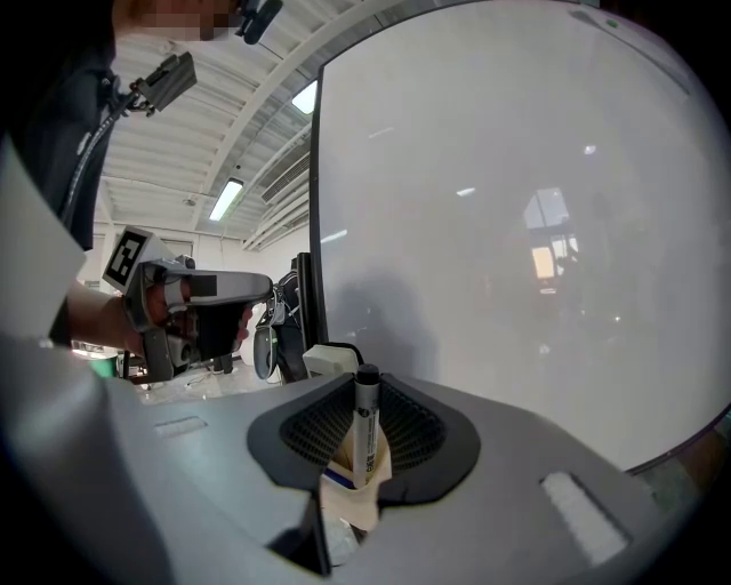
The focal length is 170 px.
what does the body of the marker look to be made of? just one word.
plastic
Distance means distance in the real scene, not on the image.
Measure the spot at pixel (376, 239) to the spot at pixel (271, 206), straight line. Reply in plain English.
It comes to 3.458m.
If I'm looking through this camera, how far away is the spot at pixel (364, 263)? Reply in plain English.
0.191m, roughly.
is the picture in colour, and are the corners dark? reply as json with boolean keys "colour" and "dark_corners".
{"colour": true, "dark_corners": true}
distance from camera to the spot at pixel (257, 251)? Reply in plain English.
It's about 3.958m away.
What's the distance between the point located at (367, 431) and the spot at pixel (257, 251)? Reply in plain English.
Roughly 4.914m in a straight line.
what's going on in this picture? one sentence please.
a gripper is holding a marker upright in front of a big whiteboard, while a person on the left holds another gripper-like device in a room with a white beamed ceiling.
